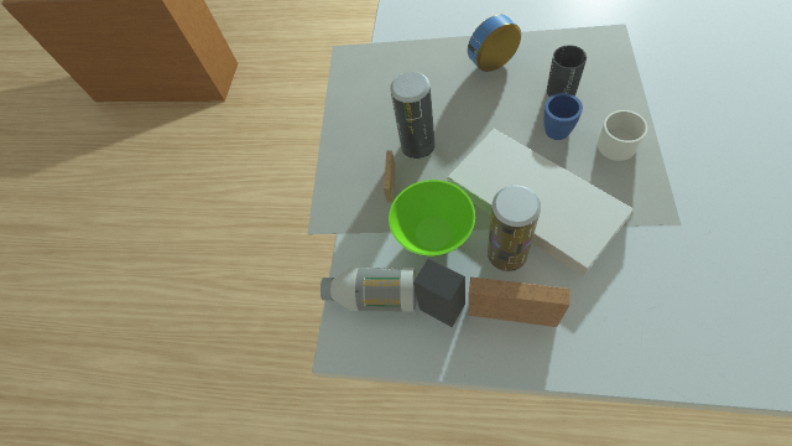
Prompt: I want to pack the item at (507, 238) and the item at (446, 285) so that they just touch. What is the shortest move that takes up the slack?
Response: approx. 6 centimetres

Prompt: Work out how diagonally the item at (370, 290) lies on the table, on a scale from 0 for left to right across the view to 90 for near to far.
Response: approx. 3°

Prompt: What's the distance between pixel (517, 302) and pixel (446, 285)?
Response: approx. 8 centimetres

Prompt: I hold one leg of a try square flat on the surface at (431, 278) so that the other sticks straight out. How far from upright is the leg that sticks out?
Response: approx. 0°

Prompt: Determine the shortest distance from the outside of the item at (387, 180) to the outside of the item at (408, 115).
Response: approx. 2 centimetres

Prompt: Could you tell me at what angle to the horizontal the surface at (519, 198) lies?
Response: approx. 0°

